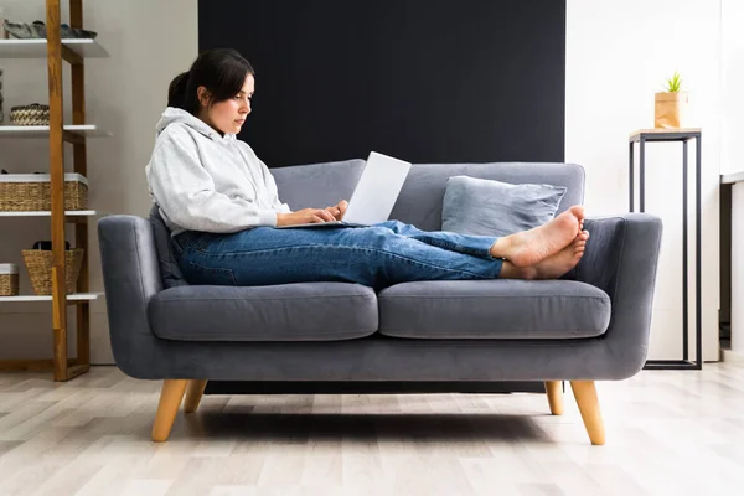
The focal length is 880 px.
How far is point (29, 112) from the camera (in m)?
3.902
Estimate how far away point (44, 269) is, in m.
3.855
